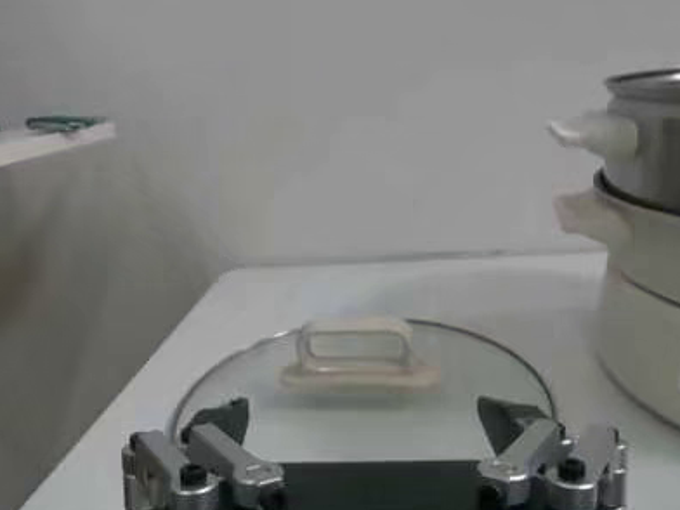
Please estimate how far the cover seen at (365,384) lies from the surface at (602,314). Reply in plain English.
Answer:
Going straight from the cover seen at (365,384) to the surface at (602,314) covers 191mm.
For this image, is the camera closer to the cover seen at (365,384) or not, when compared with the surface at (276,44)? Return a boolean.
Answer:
True
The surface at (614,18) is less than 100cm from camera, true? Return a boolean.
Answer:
True
